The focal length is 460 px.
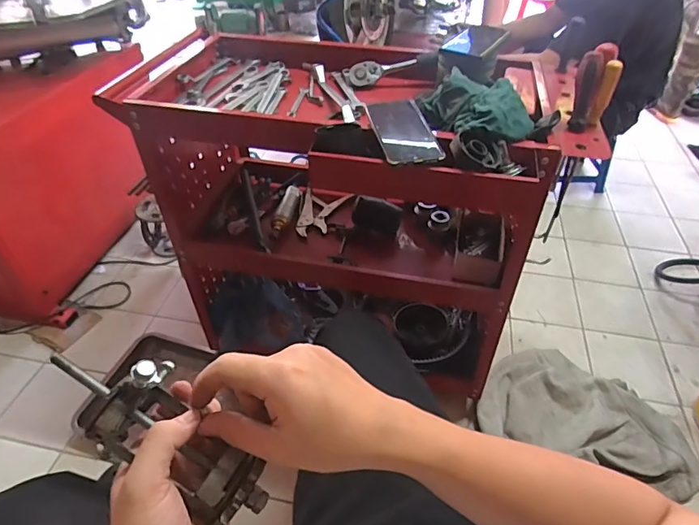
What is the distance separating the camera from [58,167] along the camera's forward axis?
51.31 inches

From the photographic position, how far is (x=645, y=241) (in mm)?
1504

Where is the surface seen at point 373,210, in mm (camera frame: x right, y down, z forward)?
(50, -111, 983)

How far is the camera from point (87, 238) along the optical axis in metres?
1.384

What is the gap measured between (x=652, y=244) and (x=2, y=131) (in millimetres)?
1916

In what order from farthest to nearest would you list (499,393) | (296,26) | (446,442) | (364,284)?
(296,26), (499,393), (364,284), (446,442)

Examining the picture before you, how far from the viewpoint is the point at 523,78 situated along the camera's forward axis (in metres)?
0.764

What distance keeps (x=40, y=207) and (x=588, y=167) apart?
1727 mm

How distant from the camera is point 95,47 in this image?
134.8 cm

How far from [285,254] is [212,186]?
9.50 inches

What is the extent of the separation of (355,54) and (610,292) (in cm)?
96.0

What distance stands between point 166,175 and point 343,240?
371mm

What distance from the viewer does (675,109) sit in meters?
1.775

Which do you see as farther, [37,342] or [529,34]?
[529,34]

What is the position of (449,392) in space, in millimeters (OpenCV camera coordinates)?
(236, 306, 1089)

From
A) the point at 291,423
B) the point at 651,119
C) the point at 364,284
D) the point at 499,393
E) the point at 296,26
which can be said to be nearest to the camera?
the point at 291,423

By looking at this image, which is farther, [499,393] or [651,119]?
[651,119]

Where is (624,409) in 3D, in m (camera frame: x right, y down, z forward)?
(0.630, 0.335, 1.050)

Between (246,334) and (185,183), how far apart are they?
1.228 feet

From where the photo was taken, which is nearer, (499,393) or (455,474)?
(455,474)

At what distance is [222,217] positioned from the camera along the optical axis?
101.2 centimetres

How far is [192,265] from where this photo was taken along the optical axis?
0.938m

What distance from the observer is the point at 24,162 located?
1.234m
